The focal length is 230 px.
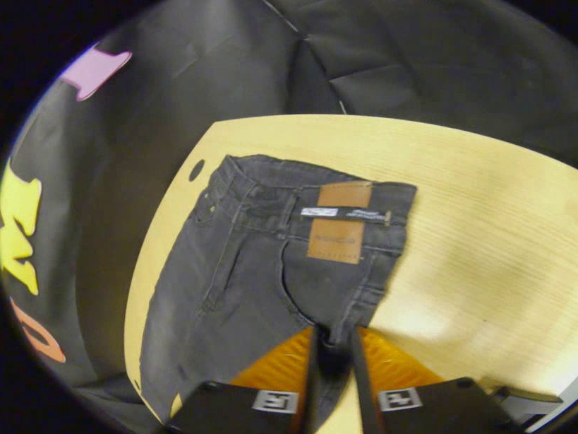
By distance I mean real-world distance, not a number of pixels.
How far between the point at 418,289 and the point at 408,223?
0.171 feet

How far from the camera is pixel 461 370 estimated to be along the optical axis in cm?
7.3

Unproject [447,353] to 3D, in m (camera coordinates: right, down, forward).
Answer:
(0.090, 0.091, 0.086)

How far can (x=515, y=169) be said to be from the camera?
3.83 inches

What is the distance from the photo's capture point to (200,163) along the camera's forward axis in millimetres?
467

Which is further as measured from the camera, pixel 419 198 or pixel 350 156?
pixel 350 156

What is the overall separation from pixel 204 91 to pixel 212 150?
0.869 feet

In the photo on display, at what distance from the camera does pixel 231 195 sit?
0.285 metres

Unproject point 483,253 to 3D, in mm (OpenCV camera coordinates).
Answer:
(117, 23, 98)

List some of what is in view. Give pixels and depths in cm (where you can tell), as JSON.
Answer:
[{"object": "counter", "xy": [500, 246], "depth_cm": 9.2}, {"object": "waistband", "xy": [302, 189], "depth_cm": 21.2}, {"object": "jeans", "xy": [231, 281]}]

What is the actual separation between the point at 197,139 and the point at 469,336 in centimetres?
70.9

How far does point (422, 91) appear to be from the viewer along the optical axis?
55.7 cm

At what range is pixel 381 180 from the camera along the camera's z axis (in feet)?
0.554

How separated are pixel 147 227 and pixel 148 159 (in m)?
0.217

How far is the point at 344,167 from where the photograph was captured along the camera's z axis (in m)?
0.198

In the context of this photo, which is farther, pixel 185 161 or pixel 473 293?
pixel 185 161

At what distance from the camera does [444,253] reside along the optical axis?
0.116m

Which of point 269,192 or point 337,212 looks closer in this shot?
point 337,212
